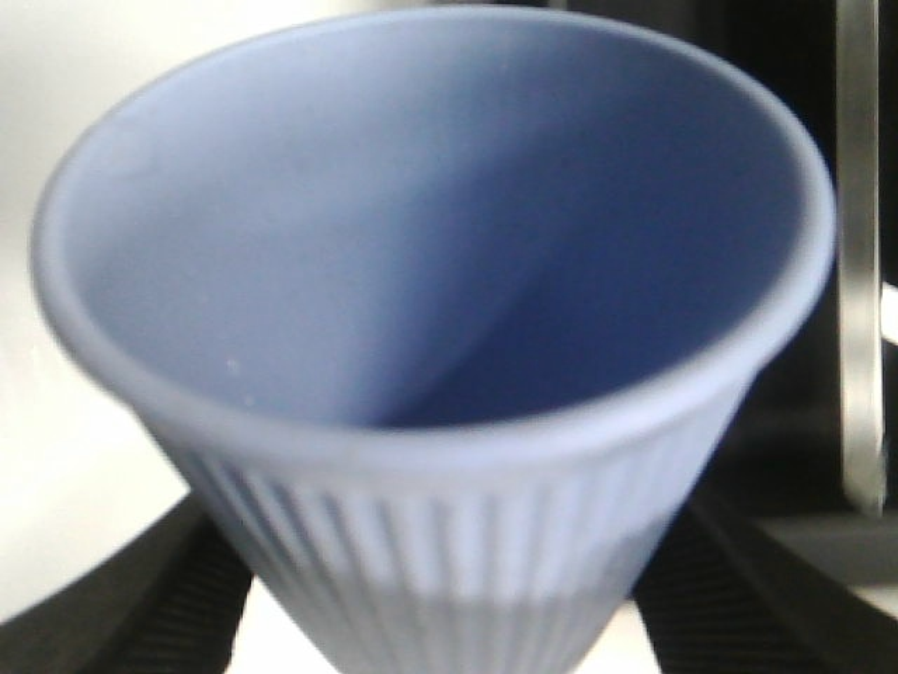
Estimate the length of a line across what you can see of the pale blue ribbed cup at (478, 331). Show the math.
Real span ≈ 8.1 cm
Endpoints: (125, 102), (697, 473)
Span in pixels = sqrt((697 - 125)^2 + (473 - 102)^2) = 682 px
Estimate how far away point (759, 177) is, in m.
0.08
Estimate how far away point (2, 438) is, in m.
0.37
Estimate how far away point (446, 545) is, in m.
0.06
